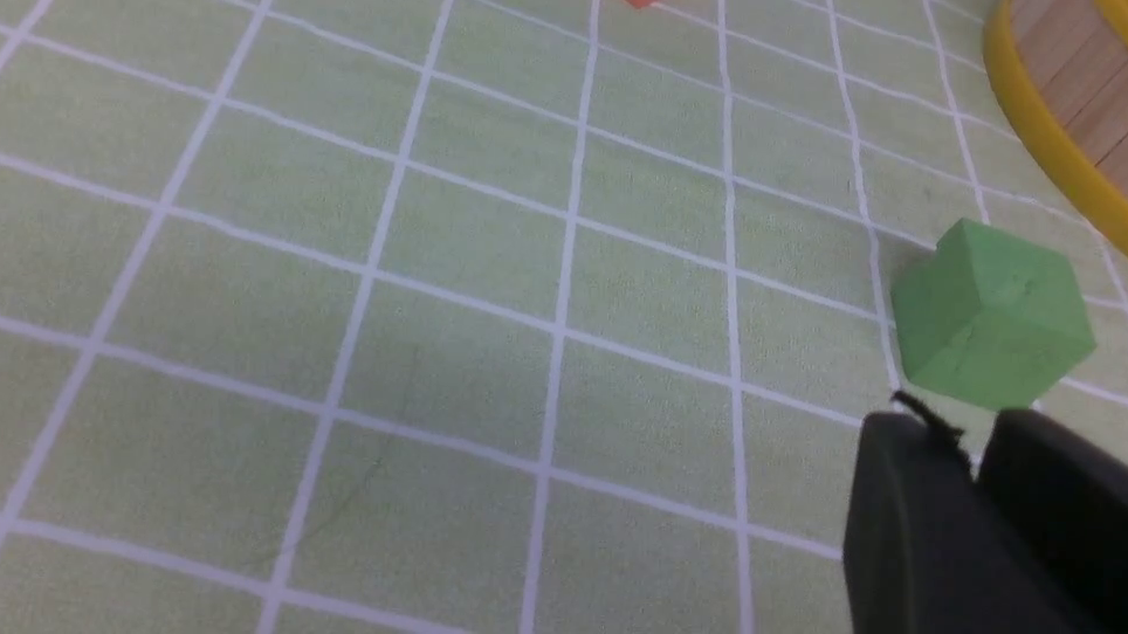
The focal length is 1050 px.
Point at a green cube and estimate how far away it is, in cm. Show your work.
Position in the image: (991, 314)
Edges: (965, 402), (1020, 237)
Apparent span = √((1020 − 965)² + (402 − 237)²) = 174 px
Real span ≈ 4.8 cm
Depth = focal length × real span ÷ apparent span = 1050 × 4.8 ÷ 174 = 29.0 cm
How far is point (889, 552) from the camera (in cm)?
9.6
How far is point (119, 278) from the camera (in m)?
0.223
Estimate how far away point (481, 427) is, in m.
0.232
